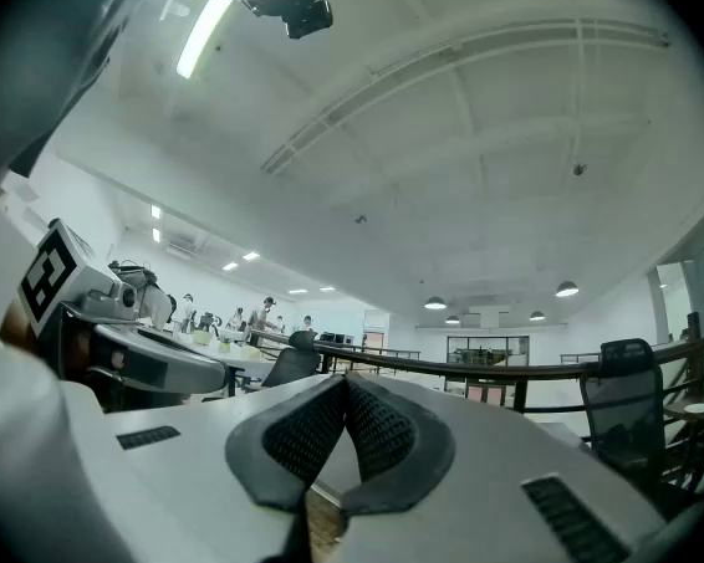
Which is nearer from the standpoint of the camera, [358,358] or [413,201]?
[358,358]

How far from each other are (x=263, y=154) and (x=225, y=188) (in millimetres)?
739

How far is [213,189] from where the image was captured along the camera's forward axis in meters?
2.142

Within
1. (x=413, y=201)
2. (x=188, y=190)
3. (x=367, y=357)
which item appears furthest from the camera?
(x=413, y=201)

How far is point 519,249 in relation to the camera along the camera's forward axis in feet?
11.517

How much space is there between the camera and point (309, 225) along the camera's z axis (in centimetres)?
331.0

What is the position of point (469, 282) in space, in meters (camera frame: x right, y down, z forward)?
(3.644, 0.042, 5.301)

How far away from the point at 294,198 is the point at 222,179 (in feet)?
3.981

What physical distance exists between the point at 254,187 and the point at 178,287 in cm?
535.9

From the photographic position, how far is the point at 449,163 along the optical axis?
7.593ft

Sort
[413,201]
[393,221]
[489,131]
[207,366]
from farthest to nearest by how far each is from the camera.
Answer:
[393,221], [413,201], [489,131], [207,366]

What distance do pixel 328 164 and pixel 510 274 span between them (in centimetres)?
538.7

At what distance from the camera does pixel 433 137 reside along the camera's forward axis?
6.608 ft

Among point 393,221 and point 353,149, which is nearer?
point 353,149

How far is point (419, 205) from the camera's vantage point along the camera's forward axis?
10.660 ft

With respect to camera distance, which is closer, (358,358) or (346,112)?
(358,358)

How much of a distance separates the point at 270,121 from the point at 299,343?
264.5cm

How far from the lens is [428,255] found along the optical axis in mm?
4636

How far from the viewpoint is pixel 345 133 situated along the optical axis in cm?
216.0

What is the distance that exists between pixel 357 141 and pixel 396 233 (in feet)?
7.311

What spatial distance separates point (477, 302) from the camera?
5664 millimetres

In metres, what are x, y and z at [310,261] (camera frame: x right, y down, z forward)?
(-0.771, -0.369, 3.415)

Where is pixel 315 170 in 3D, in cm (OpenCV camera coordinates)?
(-59.9, -182.3, 279.7)
